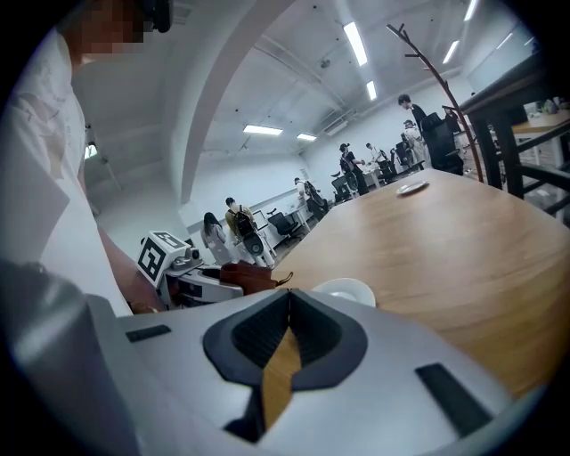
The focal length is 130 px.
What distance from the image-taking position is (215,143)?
2802 mm

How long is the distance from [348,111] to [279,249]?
5.407 m

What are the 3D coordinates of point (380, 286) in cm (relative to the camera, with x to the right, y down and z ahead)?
(17.4, 11.4, 21.2)

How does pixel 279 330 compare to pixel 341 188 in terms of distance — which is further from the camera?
pixel 341 188

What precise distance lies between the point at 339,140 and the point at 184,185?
5401 mm

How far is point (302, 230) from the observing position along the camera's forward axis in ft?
13.660

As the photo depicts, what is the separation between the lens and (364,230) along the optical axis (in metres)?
0.458

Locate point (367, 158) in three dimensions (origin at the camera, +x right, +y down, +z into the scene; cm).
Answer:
(295.4, -250.2, 430.4)

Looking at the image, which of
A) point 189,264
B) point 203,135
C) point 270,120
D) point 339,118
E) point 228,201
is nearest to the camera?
point 189,264

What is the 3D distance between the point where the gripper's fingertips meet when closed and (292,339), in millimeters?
186

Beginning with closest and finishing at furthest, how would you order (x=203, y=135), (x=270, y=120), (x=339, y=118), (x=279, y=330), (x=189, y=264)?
(x=279, y=330) → (x=189, y=264) → (x=203, y=135) → (x=270, y=120) → (x=339, y=118)

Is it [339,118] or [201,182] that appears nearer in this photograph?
[201,182]

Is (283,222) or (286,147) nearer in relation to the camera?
(283,222)

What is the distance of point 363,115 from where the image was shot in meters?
3.789

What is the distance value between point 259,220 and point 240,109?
8.913 feet

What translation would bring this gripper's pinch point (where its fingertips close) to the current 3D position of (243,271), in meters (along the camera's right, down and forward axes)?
(-0.065, 0.020, 0.099)

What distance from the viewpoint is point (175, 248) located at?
0.625ft

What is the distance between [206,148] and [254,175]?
1.564 meters

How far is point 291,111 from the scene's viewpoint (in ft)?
10.521

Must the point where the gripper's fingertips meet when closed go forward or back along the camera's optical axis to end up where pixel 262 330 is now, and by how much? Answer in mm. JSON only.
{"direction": "back", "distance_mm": 34}

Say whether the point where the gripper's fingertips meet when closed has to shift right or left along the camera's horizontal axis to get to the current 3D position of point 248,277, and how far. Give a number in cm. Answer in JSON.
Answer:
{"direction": "left", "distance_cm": 5.7}

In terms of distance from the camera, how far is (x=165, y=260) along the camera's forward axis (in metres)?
0.159

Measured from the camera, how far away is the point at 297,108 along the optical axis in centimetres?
314.2

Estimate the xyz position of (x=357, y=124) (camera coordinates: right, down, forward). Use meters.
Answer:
(2.635, -3.869, 4.065)

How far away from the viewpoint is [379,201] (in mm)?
635

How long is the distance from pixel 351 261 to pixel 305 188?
3.643 meters

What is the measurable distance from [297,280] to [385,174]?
192.91 inches
